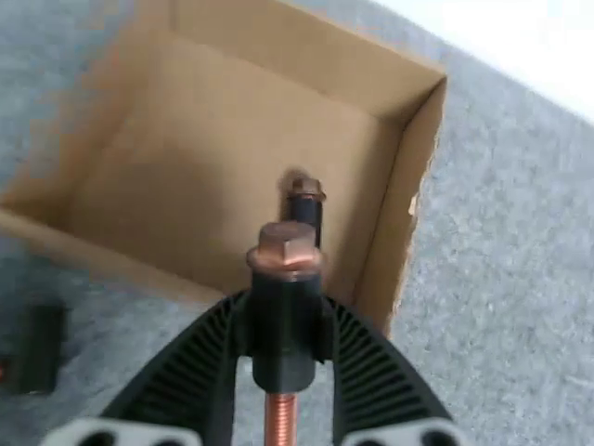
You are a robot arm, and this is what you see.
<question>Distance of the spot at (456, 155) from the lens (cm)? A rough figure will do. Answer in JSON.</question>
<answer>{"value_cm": 26}</answer>
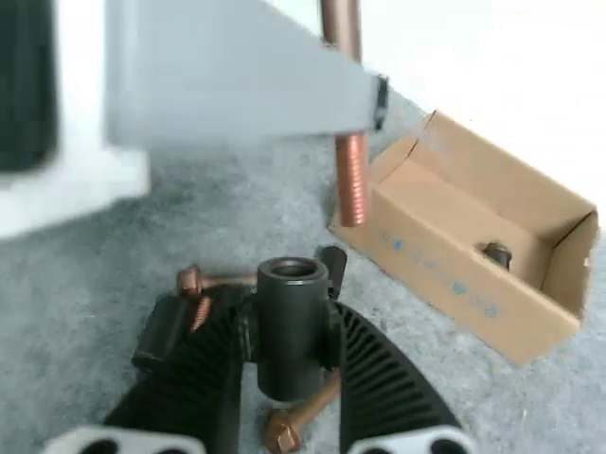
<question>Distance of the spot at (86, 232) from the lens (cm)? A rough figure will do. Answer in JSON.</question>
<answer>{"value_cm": 23}</answer>
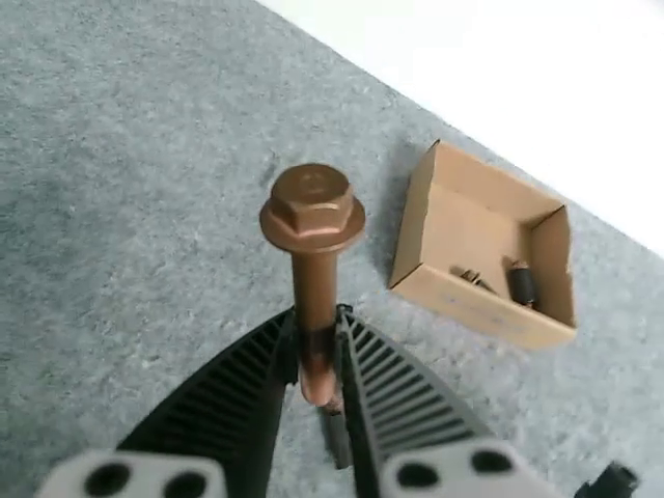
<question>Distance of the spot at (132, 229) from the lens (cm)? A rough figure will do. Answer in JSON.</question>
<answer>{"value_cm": 34}</answer>
